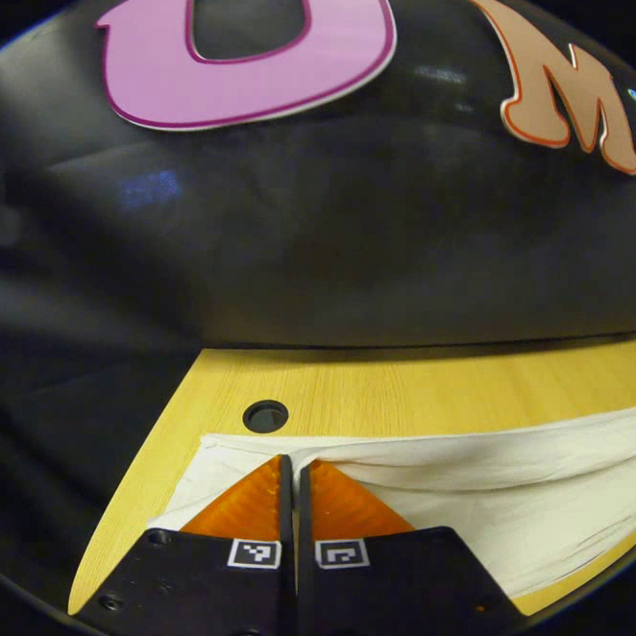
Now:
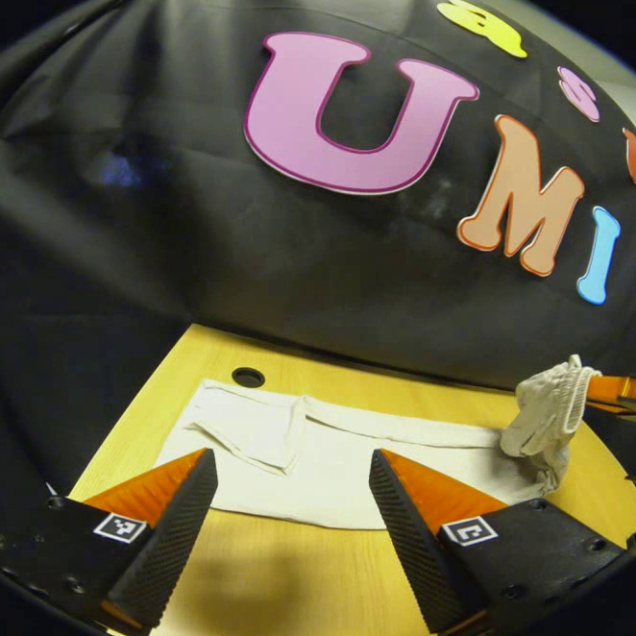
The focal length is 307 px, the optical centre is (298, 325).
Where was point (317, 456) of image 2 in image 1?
hidden
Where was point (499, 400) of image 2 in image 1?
[627, 354]
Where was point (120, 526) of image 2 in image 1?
on the gripper
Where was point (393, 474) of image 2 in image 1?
on the gripper
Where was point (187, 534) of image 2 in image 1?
on the gripper
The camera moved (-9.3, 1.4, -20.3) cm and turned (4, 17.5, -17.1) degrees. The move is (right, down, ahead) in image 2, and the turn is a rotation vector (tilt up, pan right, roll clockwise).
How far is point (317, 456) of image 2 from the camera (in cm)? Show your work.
In image 1: hidden, so can't triangulate
Estimated depth ≈ 37.8 cm
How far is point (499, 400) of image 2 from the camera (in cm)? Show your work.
In image 1: (627, 354)
Lens distortion: too large to triangulate
Estimated depth ≈ 61.3 cm
